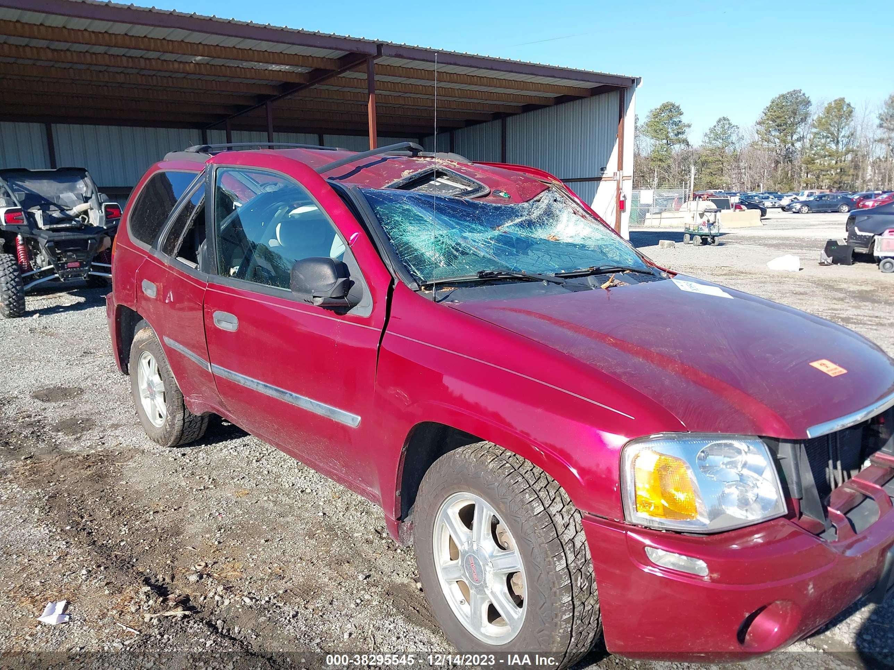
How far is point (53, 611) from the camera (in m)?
2.58
